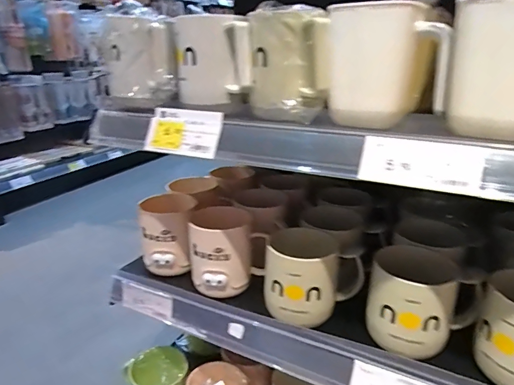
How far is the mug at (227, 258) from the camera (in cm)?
51.5
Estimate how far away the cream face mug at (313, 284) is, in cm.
46.0
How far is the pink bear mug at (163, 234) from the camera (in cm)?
56.6
